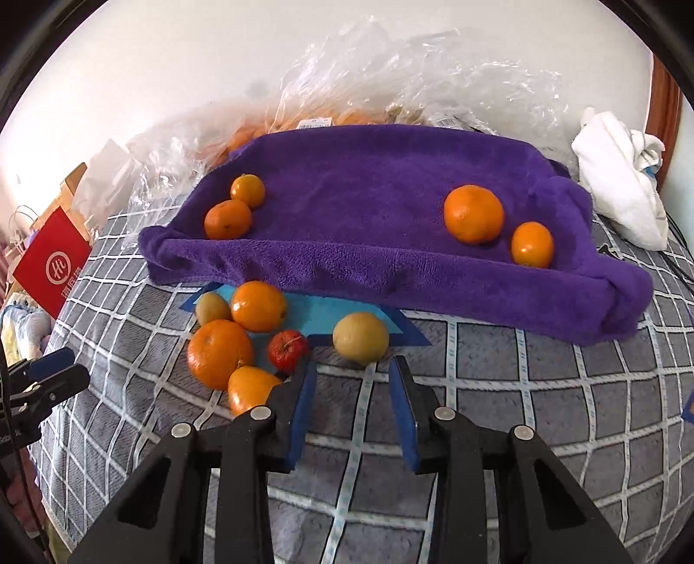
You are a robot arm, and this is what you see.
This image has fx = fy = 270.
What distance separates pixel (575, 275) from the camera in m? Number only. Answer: 0.111
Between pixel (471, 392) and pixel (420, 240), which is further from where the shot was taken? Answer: pixel (420, 240)
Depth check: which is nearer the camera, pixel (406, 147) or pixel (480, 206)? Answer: pixel (480, 206)
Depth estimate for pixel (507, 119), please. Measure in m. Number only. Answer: 0.265
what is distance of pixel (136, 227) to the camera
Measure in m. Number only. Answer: 0.269
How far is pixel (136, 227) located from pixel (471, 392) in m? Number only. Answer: 0.412
